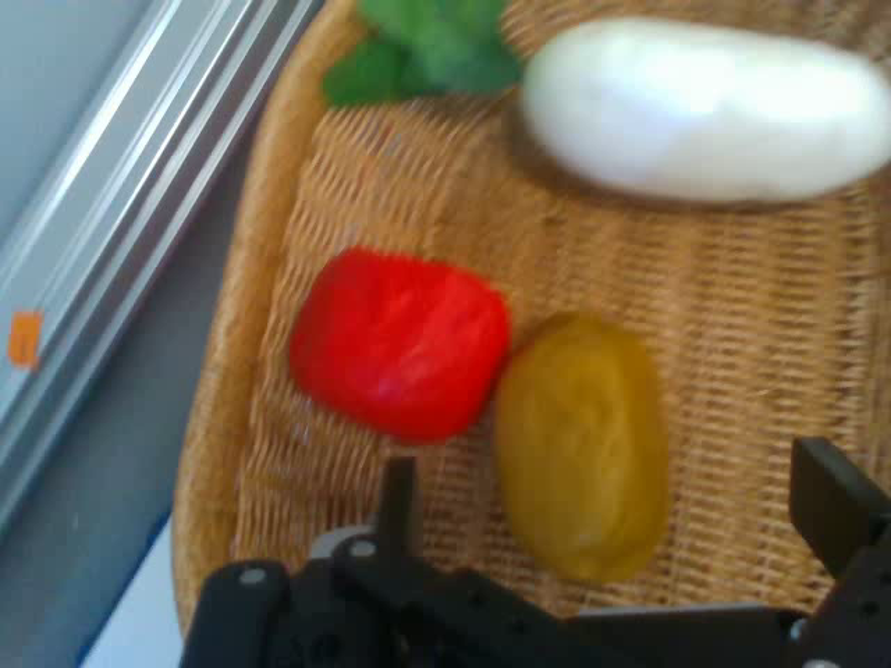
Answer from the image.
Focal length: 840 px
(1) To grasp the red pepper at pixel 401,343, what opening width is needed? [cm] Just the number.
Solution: 7.1
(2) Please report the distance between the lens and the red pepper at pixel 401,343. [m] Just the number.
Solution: 0.275
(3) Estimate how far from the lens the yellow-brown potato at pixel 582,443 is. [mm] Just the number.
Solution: 257
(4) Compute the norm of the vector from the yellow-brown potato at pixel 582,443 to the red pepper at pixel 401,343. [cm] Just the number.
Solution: 6.6
